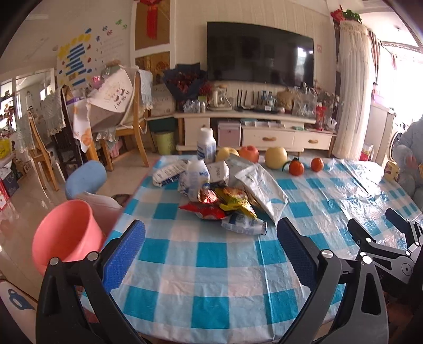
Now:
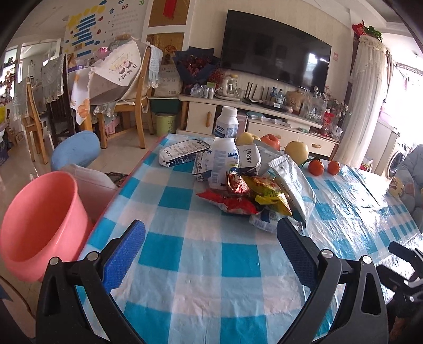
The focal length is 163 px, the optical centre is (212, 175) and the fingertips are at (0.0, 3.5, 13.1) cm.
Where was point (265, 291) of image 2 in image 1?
[230, 279]
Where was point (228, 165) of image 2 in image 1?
[201, 182]
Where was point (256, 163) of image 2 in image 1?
[223, 177]
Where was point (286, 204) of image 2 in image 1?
[250, 208]
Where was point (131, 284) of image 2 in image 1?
[133, 274]
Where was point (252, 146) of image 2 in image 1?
[221, 163]
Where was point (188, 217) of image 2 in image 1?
[174, 225]
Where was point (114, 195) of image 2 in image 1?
[120, 214]
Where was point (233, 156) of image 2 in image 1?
[203, 174]
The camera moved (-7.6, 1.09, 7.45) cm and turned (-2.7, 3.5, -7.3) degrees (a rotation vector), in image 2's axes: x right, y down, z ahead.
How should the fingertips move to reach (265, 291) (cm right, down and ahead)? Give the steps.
In image 1: (230, 279)
Lens distortion: too large to triangulate
Estimated depth ≈ 16.6 cm
Right of the camera ≈ 7.0 cm
Down from the camera ≈ 15.3 cm
Offset = (right, down, depth) - fingertips = (7.0, 15.3, 16.6) - (0.0, 3.5, 13.1) = (7.0, 11.8, 3.5) cm
Would closing now pinch that exact spot? no
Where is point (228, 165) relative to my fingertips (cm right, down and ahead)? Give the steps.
In image 1: (201, 182)
Lens distortion: small
With the camera's turn undone = (201, 182) rotated by (2.7, -3.5, 7.3) degrees = (191, 172)
Shift in x = 191 - 228 = -37 px
Pixels from centre = 191 - 212 = -21 px
Depth = (focal length * move right - pixels from centre * move ahead) / shift = (163 * (-7.6) - (-21) * 7.45) / (-37) = (-1238.8 - (-156.45)) / (-37) = -1082.35 / (-37) = 29.3 cm
Right of the camera = (x - centre x) * depth / focal length = (228 - 212) * 29.3 / 163 = 2.9 cm
Down from the camera = (y - centre y) * depth / focal length = (165 - 175) * 29.3 / 163 = -1.8 cm
Offset = (right, down, depth) - fingertips = (2.9, -1.8, 29.3) - (0.0, 3.5, 13.1) = (2.9, -5.3, 16.2) cm
Would closing now pinch that exact spot? no
